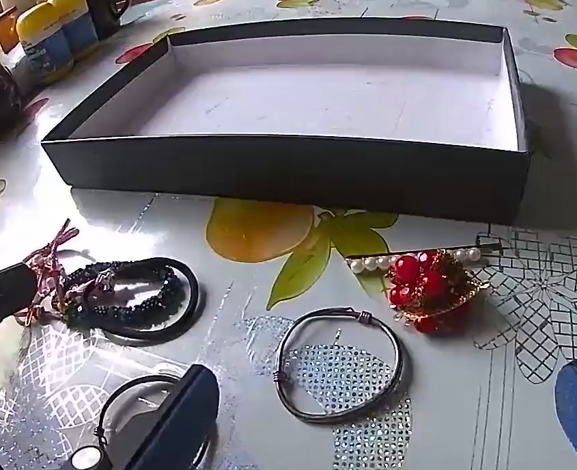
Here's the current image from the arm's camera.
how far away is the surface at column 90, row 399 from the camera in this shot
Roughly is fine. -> 16 cm
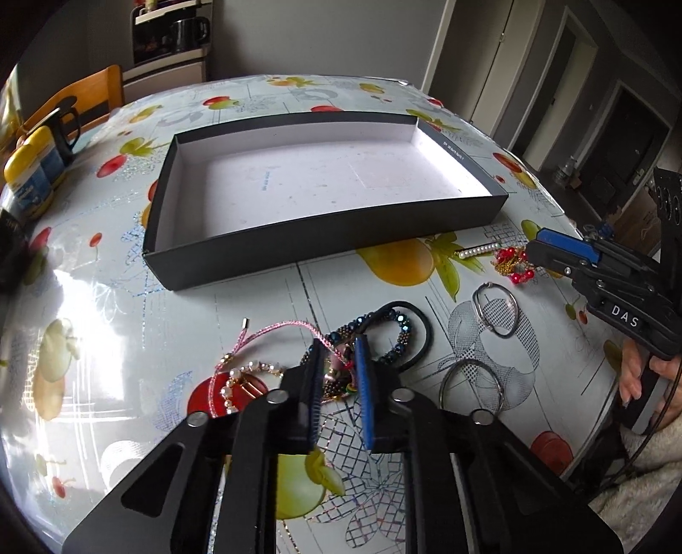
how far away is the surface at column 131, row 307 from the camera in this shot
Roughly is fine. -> 14 cm
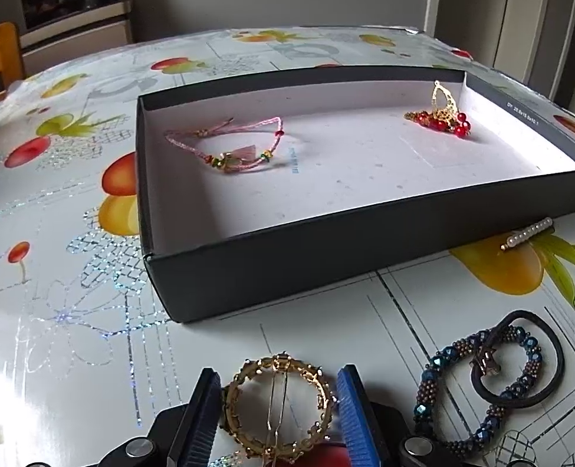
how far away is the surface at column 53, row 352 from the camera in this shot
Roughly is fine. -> 13 cm
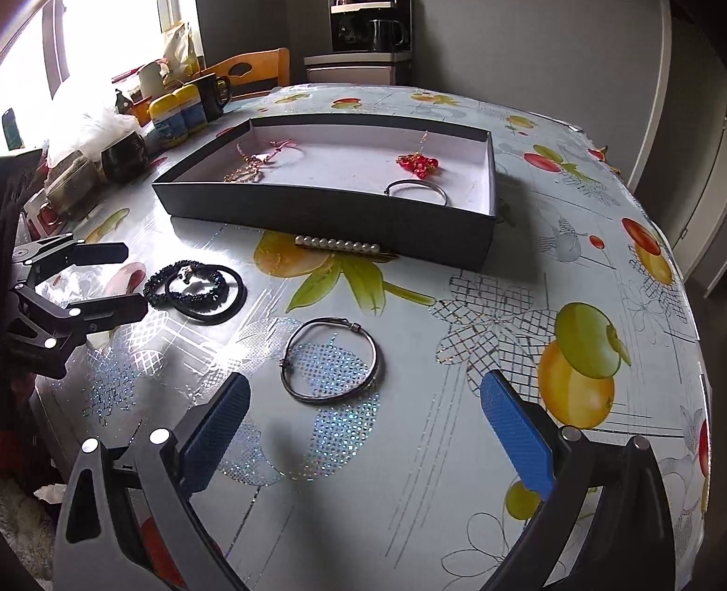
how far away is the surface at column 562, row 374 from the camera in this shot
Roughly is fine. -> 12 cm
